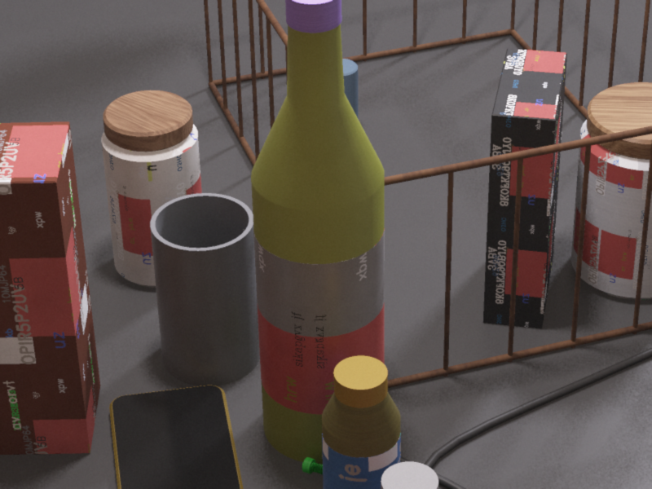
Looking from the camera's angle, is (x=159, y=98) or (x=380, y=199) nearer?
(x=380, y=199)

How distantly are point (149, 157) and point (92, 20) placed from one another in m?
0.44

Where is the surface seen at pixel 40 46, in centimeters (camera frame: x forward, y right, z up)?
(152.3, -24.9, 17.2)

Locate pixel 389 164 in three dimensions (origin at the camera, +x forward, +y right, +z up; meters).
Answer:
(1.354, 0.049, 0.062)

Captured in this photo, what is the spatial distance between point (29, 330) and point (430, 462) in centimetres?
25.4

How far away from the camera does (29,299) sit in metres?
1.01

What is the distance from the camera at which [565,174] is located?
133.8 cm

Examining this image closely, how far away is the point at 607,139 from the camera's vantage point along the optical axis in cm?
107.2

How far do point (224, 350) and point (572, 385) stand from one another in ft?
0.73

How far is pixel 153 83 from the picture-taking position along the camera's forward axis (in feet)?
4.81

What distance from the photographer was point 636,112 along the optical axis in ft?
3.81

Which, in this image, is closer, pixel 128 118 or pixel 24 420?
pixel 24 420

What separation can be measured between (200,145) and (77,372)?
373mm

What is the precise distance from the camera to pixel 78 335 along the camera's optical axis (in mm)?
1043

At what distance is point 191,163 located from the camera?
3.870 feet

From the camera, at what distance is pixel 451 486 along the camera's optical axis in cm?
104.5

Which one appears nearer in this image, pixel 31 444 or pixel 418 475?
pixel 418 475
